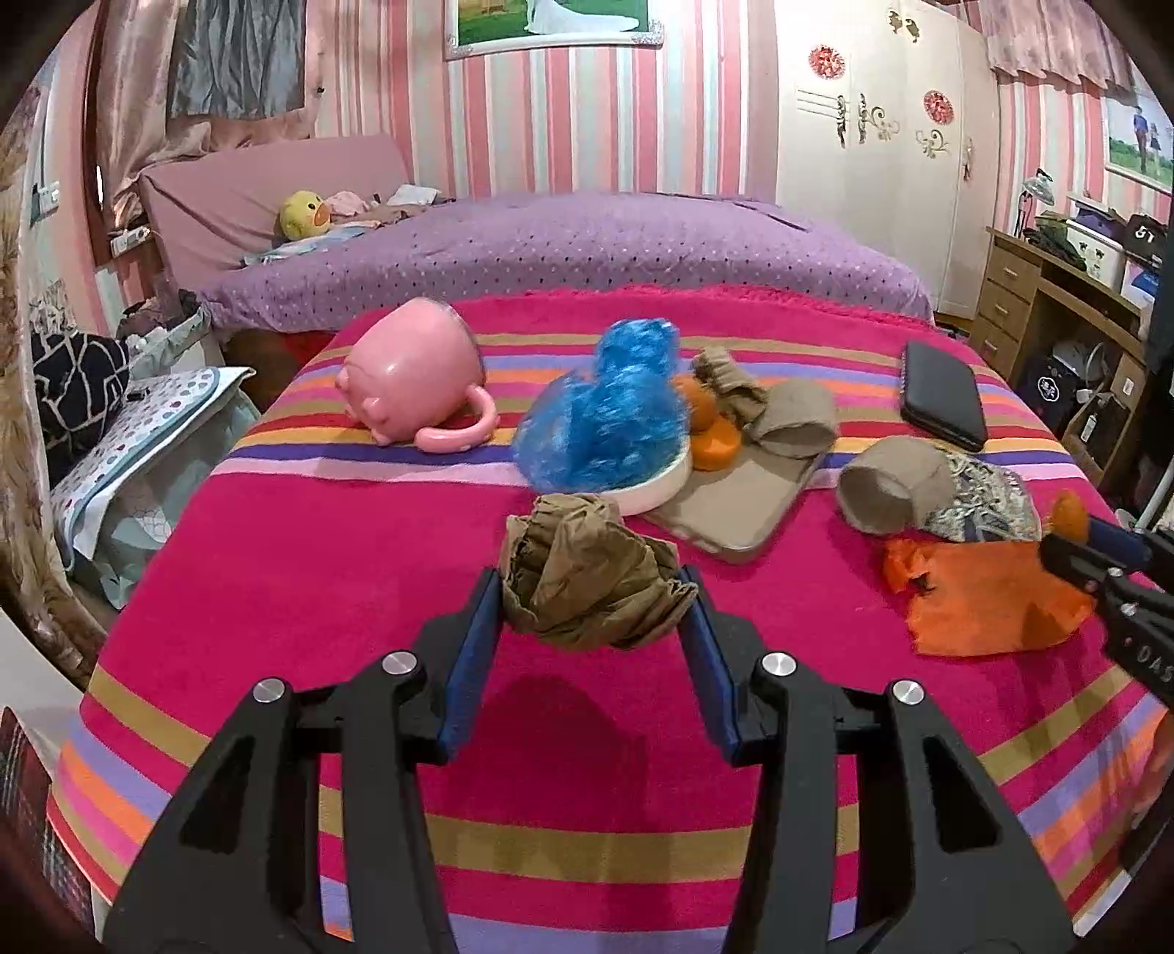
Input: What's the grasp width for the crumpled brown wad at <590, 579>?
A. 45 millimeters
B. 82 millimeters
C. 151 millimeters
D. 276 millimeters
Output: A.
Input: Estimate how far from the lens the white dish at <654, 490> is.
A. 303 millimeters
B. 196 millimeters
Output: B.
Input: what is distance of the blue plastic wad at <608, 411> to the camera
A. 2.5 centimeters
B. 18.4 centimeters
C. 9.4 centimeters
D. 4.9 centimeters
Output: B.
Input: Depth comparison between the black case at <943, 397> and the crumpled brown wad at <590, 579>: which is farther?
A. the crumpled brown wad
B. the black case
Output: B.
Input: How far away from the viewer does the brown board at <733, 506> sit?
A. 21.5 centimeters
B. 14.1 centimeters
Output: A.
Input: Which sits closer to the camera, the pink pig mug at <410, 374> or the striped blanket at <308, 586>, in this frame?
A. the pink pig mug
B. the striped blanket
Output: B.
